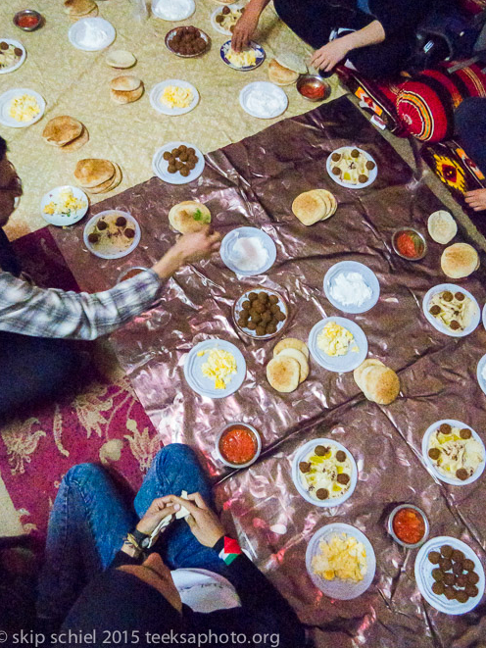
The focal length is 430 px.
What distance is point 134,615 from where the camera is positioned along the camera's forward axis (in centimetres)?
139

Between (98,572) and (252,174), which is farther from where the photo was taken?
(252,174)

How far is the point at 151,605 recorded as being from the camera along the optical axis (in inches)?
57.3

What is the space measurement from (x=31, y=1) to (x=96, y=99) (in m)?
1.22

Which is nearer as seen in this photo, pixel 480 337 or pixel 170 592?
pixel 170 592

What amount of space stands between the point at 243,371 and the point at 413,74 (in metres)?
2.65

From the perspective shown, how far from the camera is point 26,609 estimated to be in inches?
79.7

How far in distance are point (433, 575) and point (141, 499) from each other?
1.45m

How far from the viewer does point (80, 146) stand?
9.80 feet

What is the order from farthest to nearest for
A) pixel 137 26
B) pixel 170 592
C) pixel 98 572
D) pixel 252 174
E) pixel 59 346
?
pixel 137 26 → pixel 252 174 → pixel 59 346 → pixel 98 572 → pixel 170 592

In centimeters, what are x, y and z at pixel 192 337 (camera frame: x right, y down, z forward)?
(-29, 8, 248)

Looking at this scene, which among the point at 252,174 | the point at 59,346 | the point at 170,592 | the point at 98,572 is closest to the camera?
the point at 170,592

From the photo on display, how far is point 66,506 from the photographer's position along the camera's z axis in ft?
6.91

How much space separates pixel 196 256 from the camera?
235cm

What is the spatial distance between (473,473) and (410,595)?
68cm

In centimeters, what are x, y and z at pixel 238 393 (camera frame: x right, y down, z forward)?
(-2, 38, 237)

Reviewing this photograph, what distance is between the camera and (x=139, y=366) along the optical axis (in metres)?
2.43

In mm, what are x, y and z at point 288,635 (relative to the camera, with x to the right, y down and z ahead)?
(196, 1340, 1857)

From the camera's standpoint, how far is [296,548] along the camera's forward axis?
2115 mm

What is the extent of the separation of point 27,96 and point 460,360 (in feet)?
11.1

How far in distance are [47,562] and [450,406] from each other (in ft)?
7.17

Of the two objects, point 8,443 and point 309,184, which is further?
point 309,184

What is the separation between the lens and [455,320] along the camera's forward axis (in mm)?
2531
